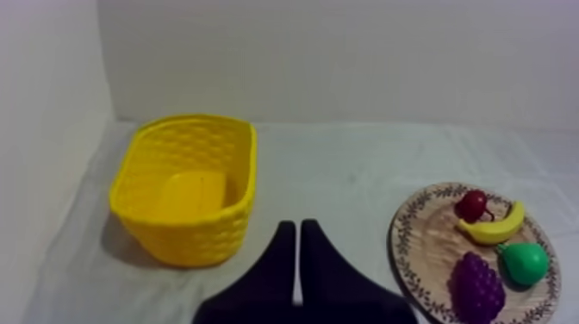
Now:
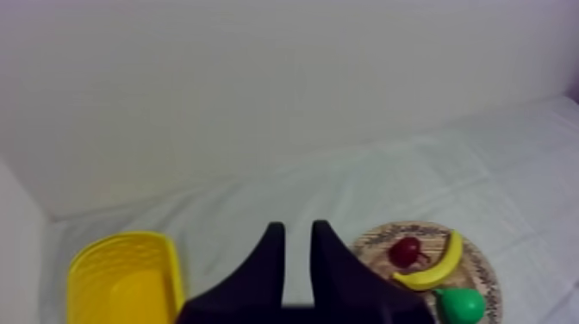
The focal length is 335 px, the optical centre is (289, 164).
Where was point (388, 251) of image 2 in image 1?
[454, 204]
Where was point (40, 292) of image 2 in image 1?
[86, 172]
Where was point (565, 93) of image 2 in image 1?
out of view
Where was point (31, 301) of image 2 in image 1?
[75, 173]
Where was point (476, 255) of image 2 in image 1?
[536, 229]
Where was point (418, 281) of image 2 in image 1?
[484, 230]
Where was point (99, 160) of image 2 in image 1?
[194, 65]
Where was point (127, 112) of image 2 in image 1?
[237, 24]
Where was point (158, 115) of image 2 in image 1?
[264, 34]
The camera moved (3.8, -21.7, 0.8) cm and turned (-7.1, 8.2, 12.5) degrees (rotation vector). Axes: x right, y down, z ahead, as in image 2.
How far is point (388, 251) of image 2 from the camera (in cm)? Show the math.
Match in image 1: (454, 204)
Lens distortion: too large to triangulate
Estimated depth ≈ 58.5 cm
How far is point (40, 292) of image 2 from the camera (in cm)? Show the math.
Match in image 1: (86, 172)
Lens distortion: too large to triangulate
Estimated depth ≈ 50.0 cm
